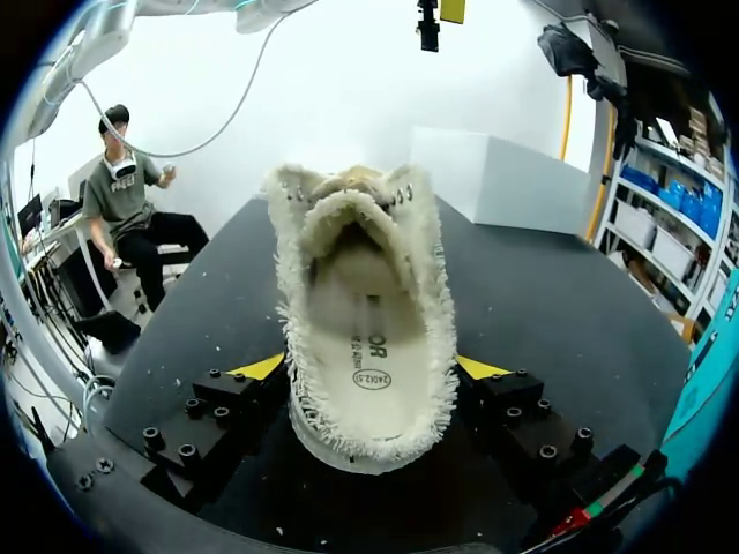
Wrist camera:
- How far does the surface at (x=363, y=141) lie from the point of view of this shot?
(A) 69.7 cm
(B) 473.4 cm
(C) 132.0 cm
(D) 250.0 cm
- C
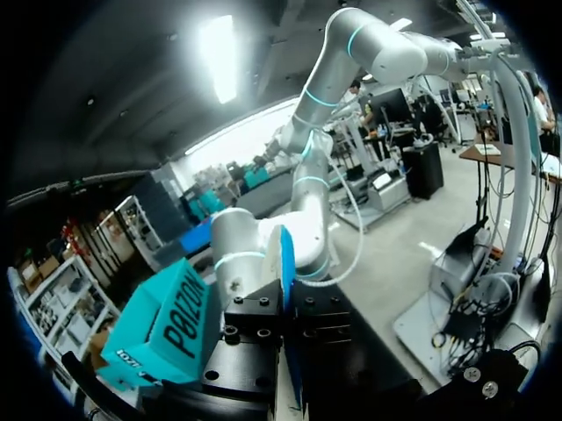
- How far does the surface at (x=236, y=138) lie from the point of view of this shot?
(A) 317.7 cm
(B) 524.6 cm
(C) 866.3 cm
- B
